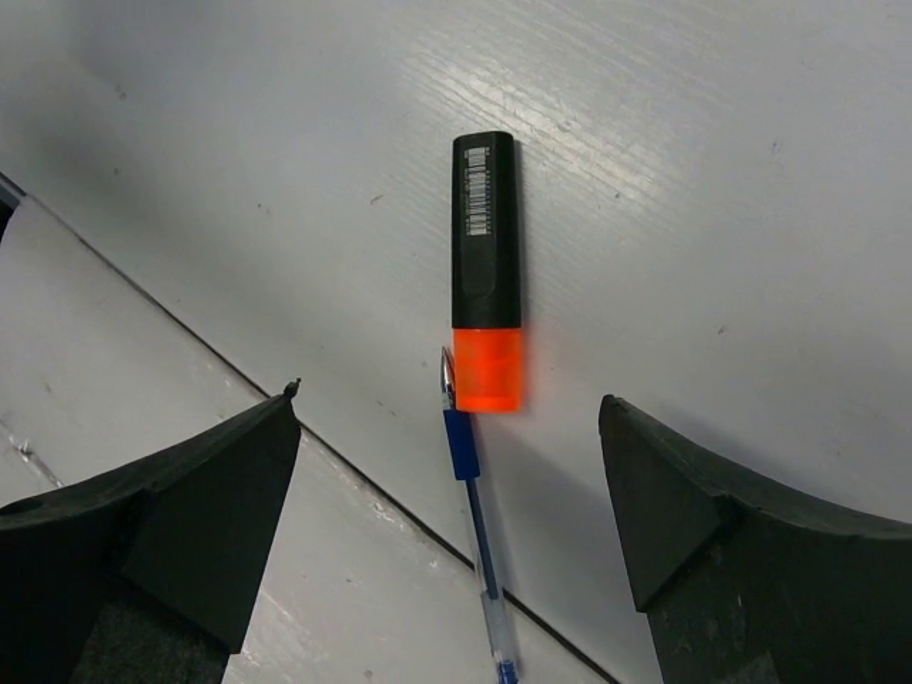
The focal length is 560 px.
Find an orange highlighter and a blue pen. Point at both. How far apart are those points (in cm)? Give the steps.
Orange highlighter: at (486, 207), depth ≈ 20.6 cm
Blue pen: at (458, 421), depth ≈ 22.5 cm
Offset across the image ≈ 8.2 cm
Depth offset = 22.5 − 20.6 = 1.9 cm
Total distance = √(offset across the image² + depth offset²) = √(8.2² + 1.9²) = 8.4 cm
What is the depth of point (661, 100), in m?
0.192
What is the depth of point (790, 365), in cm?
18.5
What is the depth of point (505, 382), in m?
0.211
